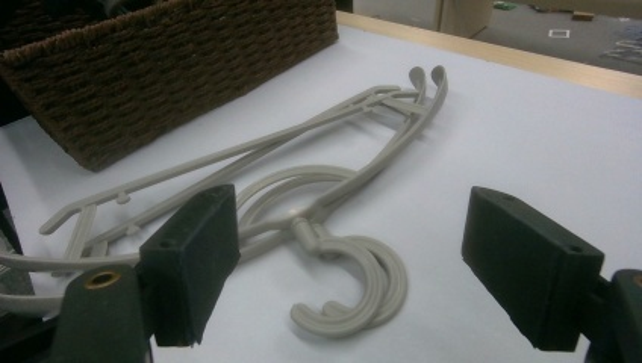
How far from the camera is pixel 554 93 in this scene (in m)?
0.343

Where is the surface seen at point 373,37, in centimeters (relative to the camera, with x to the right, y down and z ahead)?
(7.9, -21.5, 48.9)

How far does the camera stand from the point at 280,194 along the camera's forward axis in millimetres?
276

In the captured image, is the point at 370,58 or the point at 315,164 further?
the point at 370,58

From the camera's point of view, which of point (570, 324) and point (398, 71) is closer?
point (570, 324)

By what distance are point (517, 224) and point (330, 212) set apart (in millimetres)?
184

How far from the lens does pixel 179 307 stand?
67mm

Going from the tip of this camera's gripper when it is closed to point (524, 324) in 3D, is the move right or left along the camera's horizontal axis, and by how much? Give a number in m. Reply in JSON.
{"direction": "right", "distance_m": 0.039}

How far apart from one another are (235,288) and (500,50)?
1.532ft

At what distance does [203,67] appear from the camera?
35.8cm

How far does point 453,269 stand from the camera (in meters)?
0.216

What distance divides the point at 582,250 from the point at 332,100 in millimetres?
331

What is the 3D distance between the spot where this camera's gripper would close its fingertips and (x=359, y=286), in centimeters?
12.1

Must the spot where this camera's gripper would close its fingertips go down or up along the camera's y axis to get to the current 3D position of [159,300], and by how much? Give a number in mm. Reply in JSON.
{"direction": "down", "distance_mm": 18}

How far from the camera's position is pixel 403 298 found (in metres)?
0.204

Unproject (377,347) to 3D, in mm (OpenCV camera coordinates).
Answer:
(33, 95, 187)

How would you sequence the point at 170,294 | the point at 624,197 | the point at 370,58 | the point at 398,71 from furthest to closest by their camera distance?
the point at 370,58, the point at 398,71, the point at 624,197, the point at 170,294

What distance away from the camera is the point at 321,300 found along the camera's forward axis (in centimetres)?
21.1

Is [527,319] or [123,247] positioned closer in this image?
[527,319]

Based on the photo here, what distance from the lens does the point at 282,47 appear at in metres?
0.422

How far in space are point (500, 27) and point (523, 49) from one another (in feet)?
0.904

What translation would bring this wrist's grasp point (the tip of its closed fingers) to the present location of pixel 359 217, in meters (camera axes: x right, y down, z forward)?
(0.021, 0.021, 0.142)

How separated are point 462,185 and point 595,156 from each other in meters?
0.118

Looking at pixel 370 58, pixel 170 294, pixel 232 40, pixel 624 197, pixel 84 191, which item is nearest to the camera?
pixel 170 294

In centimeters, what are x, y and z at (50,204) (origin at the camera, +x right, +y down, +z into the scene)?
(-24.9, 2.2, 30.1)

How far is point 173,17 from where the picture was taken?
316 millimetres

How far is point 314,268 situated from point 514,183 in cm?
17.3
